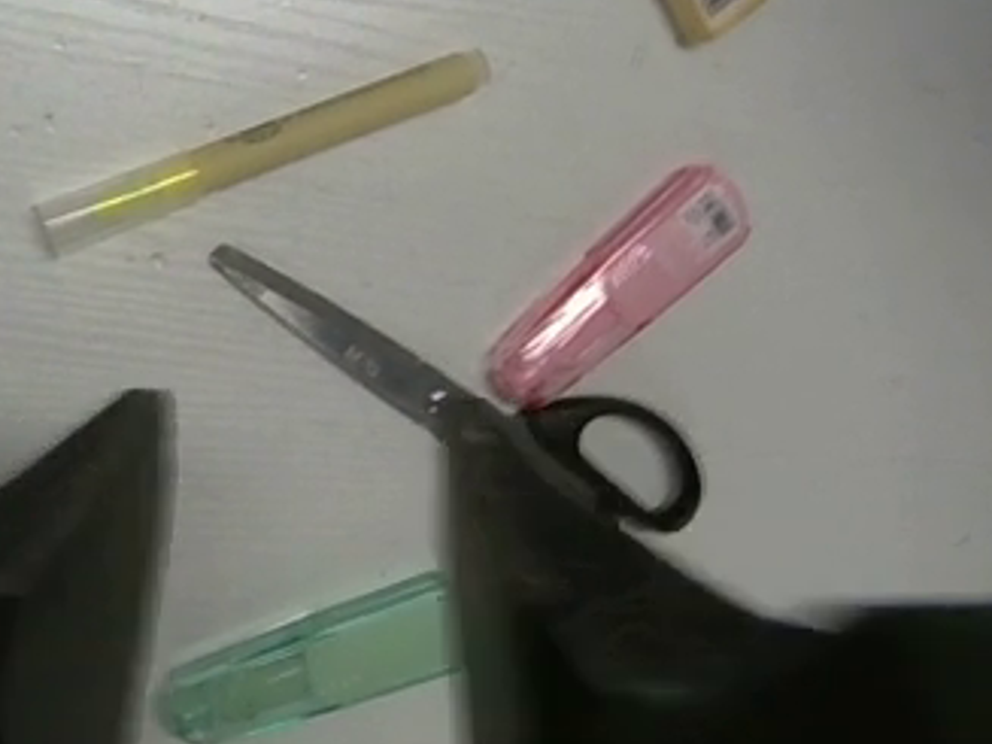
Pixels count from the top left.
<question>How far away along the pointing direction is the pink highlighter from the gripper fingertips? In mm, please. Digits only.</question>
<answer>140</answer>
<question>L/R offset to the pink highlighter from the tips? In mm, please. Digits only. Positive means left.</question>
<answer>-100</answer>
